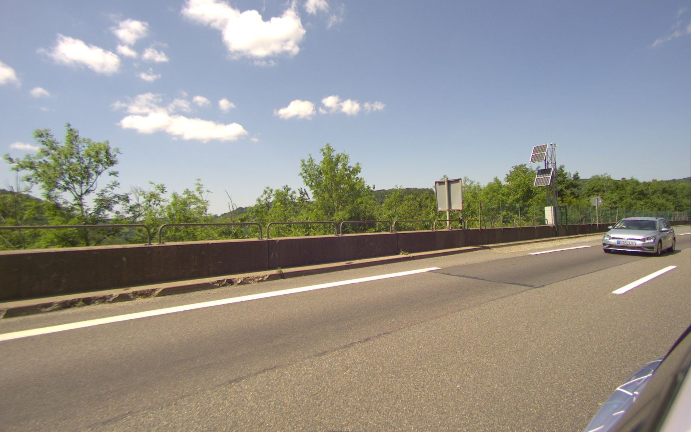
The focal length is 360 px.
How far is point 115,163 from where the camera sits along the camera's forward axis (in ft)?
60.6

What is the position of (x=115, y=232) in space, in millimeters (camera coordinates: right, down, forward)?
(-11253, 1007, 17836)

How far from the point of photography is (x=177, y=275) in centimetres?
722

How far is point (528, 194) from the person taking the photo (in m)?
32.5

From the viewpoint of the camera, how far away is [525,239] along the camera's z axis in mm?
18397

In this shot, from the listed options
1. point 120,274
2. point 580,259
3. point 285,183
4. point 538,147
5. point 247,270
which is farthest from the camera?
point 285,183

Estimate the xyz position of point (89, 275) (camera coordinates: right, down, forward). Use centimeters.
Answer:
(-439, 107, 625)

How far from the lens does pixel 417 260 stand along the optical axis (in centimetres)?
1113

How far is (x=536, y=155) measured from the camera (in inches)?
1000

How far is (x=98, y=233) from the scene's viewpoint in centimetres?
1822

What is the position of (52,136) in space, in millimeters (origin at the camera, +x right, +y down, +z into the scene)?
(-14032, -3536, 17343)

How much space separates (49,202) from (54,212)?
133 cm

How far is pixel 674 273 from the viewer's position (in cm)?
910

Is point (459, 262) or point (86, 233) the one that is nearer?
point (459, 262)

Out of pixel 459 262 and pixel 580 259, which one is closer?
pixel 459 262

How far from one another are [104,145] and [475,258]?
56.9 ft

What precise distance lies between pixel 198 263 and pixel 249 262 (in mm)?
1182

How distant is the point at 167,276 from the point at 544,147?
2604cm

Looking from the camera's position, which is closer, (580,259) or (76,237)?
(580,259)

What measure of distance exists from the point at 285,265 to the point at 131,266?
3.42 meters

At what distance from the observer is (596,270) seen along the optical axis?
9540mm

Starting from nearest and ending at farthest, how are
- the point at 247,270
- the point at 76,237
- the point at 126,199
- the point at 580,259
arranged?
the point at 247,270 → the point at 580,259 → the point at 76,237 → the point at 126,199

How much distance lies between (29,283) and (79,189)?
47.6ft
